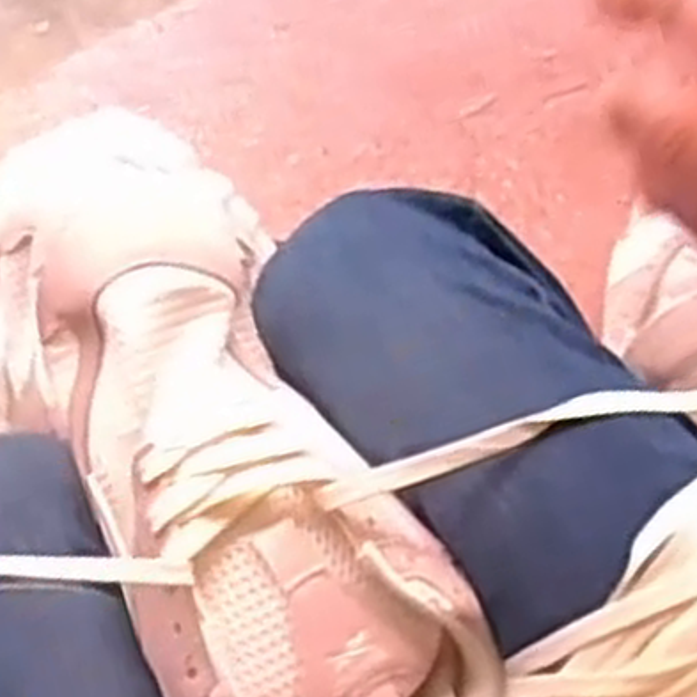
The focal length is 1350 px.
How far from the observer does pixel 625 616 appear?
439 mm

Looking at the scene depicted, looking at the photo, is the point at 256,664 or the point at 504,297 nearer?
the point at 256,664

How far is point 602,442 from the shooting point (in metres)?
0.466

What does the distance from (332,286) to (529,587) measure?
0.435ft

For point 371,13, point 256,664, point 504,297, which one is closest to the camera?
point 256,664

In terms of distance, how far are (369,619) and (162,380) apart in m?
0.105

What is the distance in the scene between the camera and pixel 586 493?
1.509 ft

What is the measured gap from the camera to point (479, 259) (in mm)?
516

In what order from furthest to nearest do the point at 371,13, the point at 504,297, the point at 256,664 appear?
the point at 371,13 > the point at 504,297 > the point at 256,664

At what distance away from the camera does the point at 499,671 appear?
475mm

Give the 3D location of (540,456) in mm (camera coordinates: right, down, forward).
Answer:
(66, 37, 461)

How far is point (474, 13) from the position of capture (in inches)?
40.34

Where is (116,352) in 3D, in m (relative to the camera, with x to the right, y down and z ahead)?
(-0.077, 0.001, 0.455)

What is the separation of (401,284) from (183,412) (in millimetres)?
98

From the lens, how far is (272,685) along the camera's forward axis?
0.435m

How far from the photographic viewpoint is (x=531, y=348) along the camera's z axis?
48.2 centimetres

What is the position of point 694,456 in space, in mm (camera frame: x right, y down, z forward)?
(123, 38, 476)

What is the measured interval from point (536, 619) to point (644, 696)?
0.045 m

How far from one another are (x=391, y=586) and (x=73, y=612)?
10.8 cm

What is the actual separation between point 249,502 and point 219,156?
0.565 meters

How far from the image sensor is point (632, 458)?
466mm

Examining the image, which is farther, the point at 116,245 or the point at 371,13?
the point at 371,13
